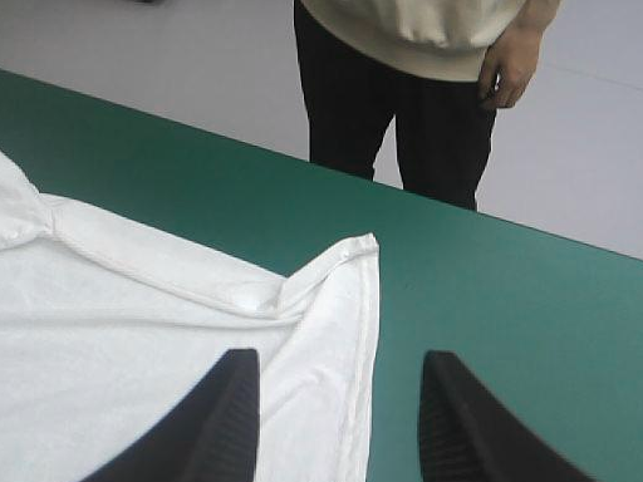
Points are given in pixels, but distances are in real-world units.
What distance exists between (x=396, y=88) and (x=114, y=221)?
1.812 feet

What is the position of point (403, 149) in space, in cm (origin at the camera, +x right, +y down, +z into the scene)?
(14.8, -16.4, 111.0)

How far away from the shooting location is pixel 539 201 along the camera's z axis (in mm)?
1768

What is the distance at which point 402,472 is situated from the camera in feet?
1.749

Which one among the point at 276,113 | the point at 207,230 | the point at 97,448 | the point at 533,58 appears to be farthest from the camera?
the point at 276,113

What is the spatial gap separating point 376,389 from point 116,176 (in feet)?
1.250

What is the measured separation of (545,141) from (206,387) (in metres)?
2.008

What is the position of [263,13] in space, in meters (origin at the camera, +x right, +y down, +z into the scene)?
(-0.215, -0.841, 2.288)

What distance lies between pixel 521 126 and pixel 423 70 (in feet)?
3.783

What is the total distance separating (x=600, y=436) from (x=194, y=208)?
1.543 ft

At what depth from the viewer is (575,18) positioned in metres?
2.469

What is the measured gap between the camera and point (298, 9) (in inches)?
40.22

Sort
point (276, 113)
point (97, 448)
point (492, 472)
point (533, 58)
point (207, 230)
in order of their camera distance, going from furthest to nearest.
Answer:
point (276, 113), point (533, 58), point (207, 230), point (97, 448), point (492, 472)

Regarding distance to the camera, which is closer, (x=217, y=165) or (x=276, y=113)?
(x=217, y=165)

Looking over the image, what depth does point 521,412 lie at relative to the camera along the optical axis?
0.578 metres

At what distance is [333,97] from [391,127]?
778 mm

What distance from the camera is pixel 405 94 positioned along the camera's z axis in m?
1.013

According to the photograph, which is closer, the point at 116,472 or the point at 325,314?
the point at 116,472

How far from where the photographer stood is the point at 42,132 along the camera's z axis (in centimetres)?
74.8

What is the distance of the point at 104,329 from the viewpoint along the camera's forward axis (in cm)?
58.9

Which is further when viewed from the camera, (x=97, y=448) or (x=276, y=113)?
(x=276, y=113)

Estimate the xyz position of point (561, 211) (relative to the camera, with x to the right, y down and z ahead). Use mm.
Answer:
(682, -84, 1752)

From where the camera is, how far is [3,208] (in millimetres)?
654
